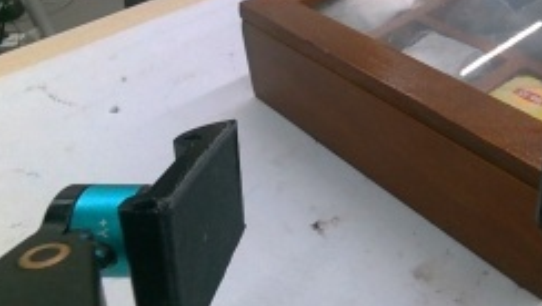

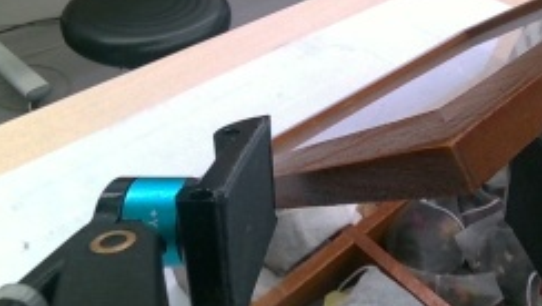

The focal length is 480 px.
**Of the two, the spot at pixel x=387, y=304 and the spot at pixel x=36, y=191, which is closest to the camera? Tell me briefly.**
Looks like the spot at pixel x=387, y=304.

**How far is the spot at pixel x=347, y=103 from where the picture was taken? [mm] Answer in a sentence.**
The depth is 290 millimetres.

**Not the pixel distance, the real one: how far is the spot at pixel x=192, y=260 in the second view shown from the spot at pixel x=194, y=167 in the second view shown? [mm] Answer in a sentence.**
I get 257 millimetres.

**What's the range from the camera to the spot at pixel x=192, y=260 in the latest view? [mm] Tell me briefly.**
Roughly 81 millimetres.

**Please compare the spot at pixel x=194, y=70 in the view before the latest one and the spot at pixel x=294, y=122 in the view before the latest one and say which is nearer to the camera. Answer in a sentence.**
I'd say the spot at pixel x=294, y=122 in the view before the latest one.

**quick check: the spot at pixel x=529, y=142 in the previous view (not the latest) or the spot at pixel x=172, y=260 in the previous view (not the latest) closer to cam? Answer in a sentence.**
The spot at pixel x=172, y=260 in the previous view (not the latest) is closest.

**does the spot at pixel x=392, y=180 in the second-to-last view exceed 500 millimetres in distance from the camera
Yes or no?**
No

